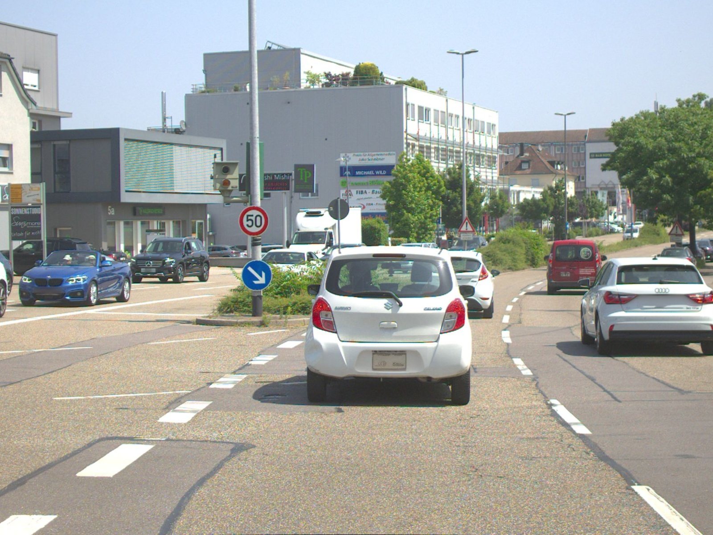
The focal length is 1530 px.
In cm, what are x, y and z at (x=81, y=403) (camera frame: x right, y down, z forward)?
(-263, 129, 1456)

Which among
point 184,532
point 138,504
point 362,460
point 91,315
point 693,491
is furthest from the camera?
point 91,315

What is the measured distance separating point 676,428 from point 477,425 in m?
1.70

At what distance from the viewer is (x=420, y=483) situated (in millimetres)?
10102

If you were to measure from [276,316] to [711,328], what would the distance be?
10299mm

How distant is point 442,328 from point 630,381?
14.3ft

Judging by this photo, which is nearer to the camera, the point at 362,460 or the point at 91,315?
the point at 362,460

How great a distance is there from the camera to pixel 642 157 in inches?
3117

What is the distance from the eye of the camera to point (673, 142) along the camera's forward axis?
7550 cm

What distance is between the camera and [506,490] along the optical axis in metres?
9.86

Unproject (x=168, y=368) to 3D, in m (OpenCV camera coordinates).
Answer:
(-2.32, 1.23, 18.82)

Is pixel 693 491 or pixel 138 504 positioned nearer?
pixel 138 504

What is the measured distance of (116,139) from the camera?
3033 inches

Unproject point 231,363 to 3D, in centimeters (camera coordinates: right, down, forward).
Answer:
(-163, 124, 1976)

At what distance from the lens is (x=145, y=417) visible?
13492 mm

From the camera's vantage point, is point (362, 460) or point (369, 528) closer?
point (369, 528)

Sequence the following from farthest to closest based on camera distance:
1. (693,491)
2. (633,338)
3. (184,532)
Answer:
(633,338)
(693,491)
(184,532)

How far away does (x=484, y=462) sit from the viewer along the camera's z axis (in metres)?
11.1

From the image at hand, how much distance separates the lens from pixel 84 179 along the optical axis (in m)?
77.8

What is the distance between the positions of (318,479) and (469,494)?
3.63 ft

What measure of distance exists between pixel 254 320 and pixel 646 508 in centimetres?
1970

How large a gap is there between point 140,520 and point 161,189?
71.9m

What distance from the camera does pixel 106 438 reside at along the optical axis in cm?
1204
